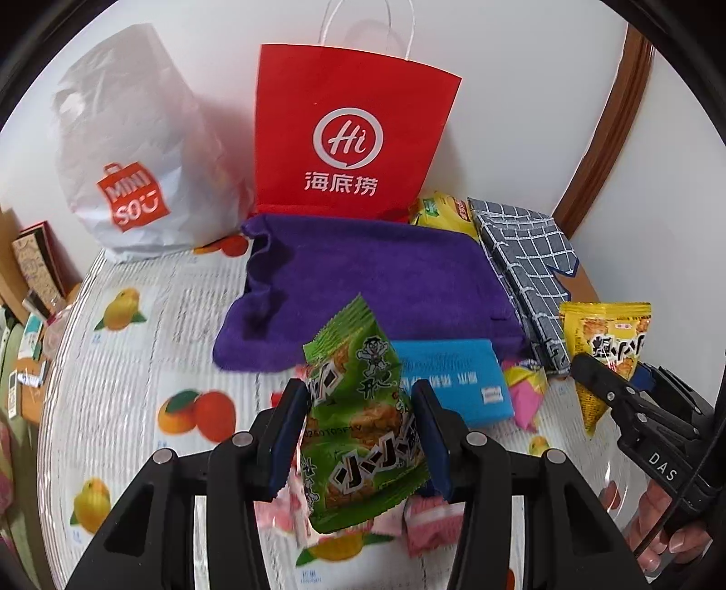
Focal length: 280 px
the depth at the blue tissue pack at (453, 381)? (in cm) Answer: The blue tissue pack at (453, 381) sits about 22.5cm away.
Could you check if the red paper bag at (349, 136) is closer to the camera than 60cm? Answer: Yes.
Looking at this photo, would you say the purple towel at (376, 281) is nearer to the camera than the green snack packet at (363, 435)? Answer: No.
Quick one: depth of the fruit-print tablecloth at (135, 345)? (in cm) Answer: Close to 23.8cm.
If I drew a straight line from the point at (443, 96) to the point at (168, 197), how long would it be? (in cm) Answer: Best guess: 34.1cm.
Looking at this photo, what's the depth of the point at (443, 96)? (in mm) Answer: That's 239mm.
